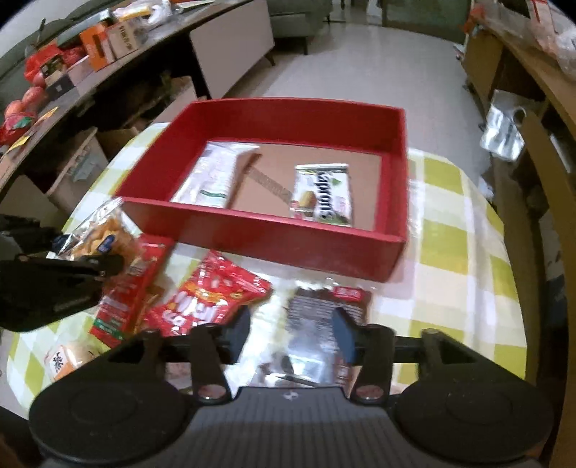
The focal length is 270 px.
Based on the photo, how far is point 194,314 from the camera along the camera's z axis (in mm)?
217

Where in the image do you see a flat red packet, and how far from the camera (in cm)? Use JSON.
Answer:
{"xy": [126, 288], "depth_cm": 23.4}

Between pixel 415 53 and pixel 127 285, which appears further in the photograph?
pixel 415 53

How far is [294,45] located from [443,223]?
1496mm

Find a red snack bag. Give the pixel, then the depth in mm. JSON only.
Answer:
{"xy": [212, 298], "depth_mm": 219}

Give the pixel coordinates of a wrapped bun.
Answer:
[68,356]

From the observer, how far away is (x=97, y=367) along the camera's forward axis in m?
0.054

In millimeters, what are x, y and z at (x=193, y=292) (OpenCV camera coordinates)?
(-87, 38, 226)

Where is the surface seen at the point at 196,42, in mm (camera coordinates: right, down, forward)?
(-264, -584, 548)

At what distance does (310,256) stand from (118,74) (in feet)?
1.814

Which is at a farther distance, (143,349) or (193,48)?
(193,48)

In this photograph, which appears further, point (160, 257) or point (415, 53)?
point (415, 53)

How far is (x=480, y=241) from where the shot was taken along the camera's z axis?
0.252 metres

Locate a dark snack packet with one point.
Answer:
[320, 313]

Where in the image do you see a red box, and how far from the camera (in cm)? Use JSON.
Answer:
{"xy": [270, 237], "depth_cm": 21.3}

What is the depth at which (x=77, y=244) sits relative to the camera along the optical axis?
0.541 feet

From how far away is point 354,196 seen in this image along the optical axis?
279 mm

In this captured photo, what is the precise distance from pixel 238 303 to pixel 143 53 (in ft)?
1.965

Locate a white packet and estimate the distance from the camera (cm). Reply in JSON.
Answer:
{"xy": [215, 176], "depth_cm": 28.6}

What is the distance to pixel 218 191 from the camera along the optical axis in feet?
0.921

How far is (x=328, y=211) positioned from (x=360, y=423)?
0.218 m

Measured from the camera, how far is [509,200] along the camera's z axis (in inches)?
16.41

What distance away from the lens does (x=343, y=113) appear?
287 millimetres
